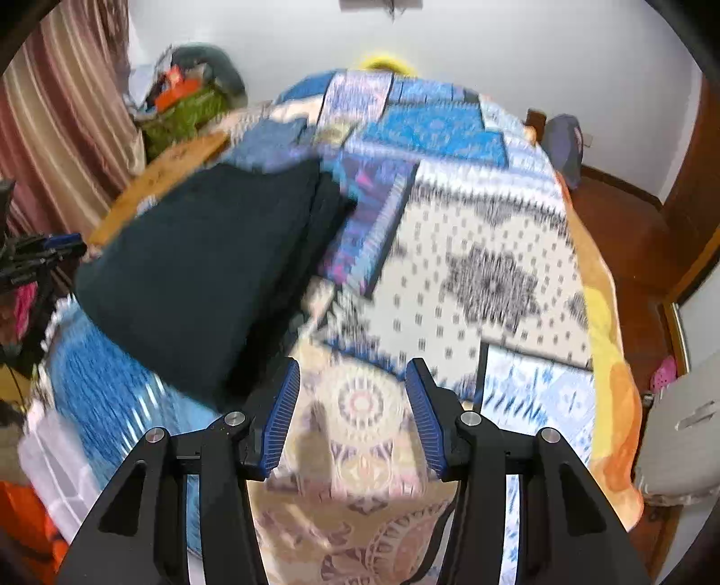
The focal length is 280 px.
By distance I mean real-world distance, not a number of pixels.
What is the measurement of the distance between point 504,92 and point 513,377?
1593 millimetres

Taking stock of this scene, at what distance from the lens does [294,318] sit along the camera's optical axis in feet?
0.618

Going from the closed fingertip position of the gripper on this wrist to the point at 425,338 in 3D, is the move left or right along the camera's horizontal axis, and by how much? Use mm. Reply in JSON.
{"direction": "right", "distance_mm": 56}

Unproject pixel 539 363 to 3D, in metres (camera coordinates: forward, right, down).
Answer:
(0.196, 0.161, 0.056)

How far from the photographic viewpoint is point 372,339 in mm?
195

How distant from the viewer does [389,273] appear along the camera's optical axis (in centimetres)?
23.9

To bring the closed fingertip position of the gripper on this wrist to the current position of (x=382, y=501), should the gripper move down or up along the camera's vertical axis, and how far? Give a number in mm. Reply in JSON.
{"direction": "down", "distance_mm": 82}

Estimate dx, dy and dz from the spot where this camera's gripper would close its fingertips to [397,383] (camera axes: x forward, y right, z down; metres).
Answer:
(0.048, 0.029, 0.020)

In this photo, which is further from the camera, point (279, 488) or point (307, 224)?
point (307, 224)

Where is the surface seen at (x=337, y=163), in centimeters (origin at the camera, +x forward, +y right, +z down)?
(34.6, -2.0, -18.4)

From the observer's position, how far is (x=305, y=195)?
9.76 inches

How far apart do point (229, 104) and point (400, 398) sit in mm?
2015

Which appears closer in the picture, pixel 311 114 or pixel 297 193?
pixel 297 193

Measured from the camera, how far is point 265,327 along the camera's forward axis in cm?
16.8

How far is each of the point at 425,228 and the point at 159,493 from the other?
30.9 centimetres

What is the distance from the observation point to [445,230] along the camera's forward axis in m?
0.295

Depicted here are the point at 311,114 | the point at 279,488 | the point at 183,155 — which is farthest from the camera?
the point at 183,155

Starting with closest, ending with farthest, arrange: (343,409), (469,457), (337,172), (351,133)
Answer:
(469,457), (343,409), (337,172), (351,133)

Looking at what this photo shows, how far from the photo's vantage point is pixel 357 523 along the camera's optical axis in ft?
0.397

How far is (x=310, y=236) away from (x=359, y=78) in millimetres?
683

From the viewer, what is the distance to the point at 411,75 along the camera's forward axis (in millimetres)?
1103

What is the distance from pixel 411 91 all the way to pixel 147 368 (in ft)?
2.554

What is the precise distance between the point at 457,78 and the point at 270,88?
110.9cm

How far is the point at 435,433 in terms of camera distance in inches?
2.83

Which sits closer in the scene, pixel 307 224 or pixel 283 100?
pixel 307 224

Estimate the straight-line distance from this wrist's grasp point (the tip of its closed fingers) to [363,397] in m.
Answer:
0.044

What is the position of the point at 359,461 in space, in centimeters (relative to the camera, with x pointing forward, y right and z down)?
(14.1, 0.4, 9.4)
